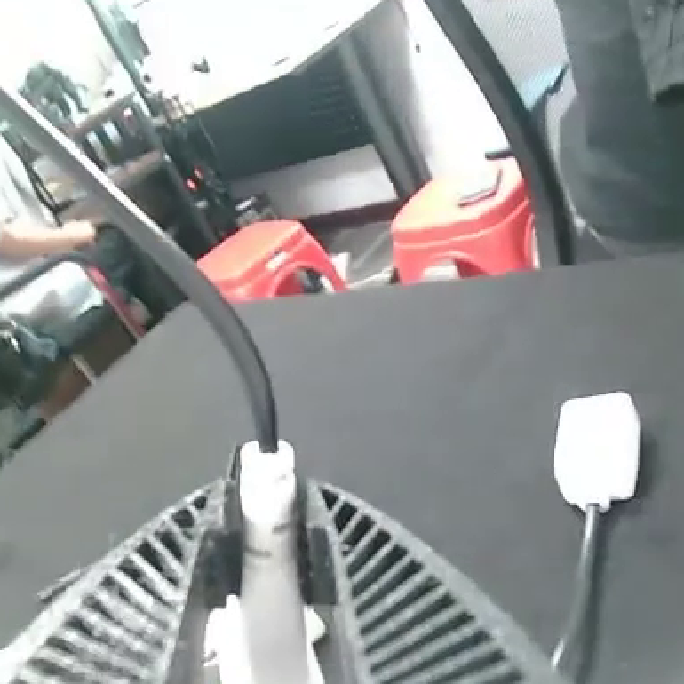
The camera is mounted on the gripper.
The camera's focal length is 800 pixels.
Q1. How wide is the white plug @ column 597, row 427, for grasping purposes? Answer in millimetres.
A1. roughly 33 millimetres

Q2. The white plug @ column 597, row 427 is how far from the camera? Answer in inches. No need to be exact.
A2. roughly 14 inches

